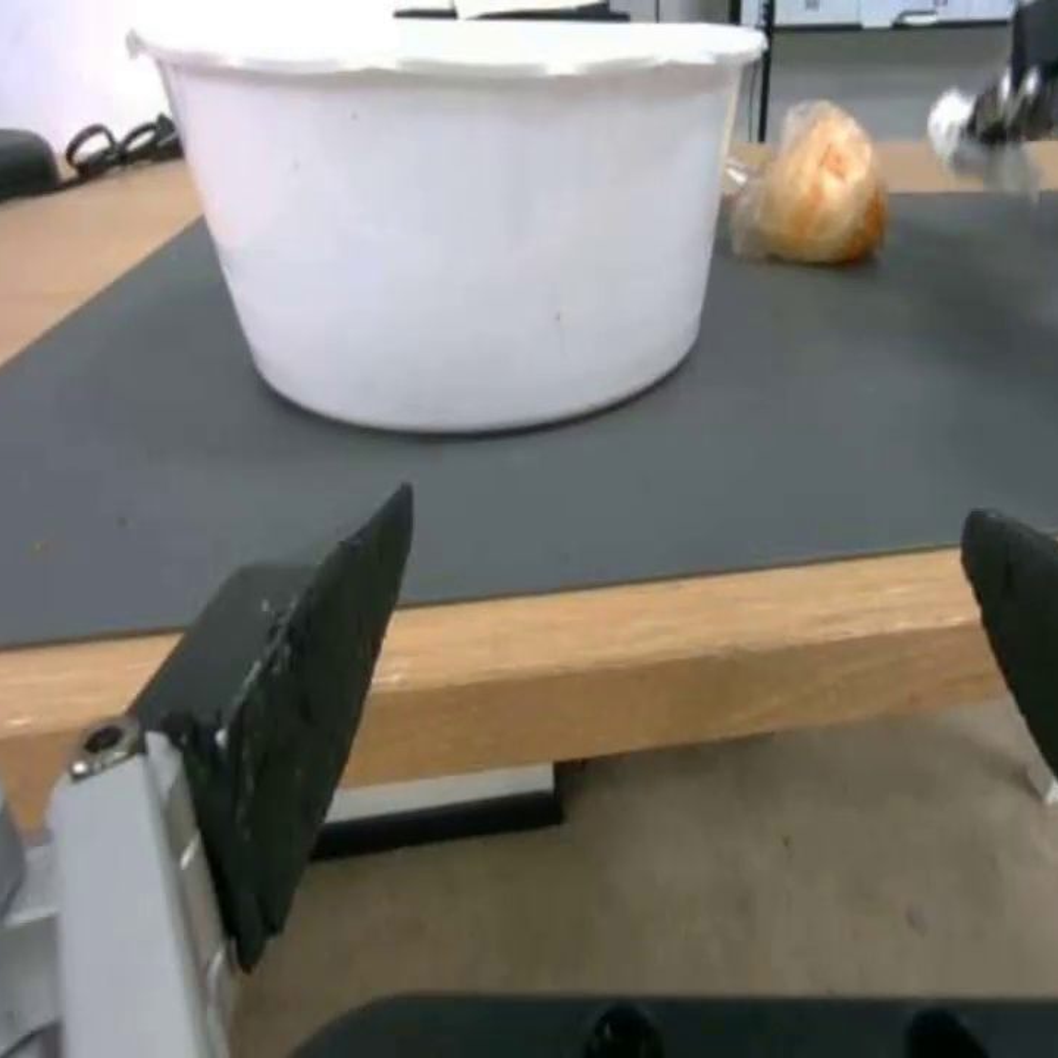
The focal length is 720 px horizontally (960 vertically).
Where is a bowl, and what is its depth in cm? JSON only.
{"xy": [454, 221], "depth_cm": 21.6}
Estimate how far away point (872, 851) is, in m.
1.133
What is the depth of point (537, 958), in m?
1.005
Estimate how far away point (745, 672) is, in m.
0.194
